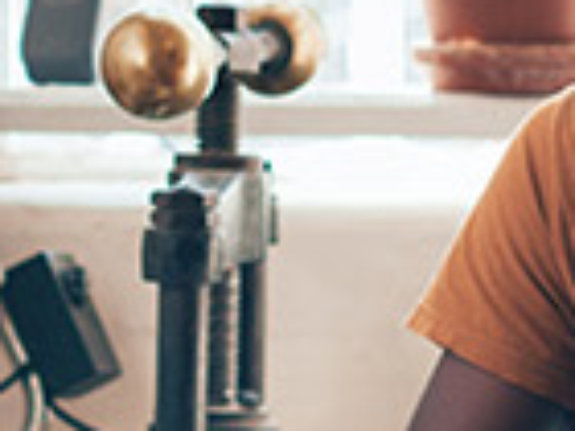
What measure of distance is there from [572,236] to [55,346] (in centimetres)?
65

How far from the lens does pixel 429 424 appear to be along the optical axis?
6.34 feet

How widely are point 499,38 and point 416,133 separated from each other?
0.42 ft

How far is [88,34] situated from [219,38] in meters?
0.77

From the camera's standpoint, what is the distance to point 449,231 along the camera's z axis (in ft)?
8.12

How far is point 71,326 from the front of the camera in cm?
238

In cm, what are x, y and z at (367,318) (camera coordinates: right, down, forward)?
(8, 10, 249)

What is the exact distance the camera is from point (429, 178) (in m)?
2.68

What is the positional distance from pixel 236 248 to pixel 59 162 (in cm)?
85

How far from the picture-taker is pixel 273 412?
2.51m

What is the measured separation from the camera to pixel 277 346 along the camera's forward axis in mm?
2507

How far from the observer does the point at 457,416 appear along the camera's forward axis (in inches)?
75.6

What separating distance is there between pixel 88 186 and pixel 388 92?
0.33m

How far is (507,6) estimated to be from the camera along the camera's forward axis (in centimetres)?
253

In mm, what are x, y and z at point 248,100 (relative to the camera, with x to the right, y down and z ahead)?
(-40, -117, 2579)

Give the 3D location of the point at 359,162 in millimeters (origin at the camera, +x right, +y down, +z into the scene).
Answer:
(78, -58, 2760)

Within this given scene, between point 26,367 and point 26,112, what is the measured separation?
0.36 m

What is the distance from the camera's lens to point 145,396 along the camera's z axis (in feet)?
8.24
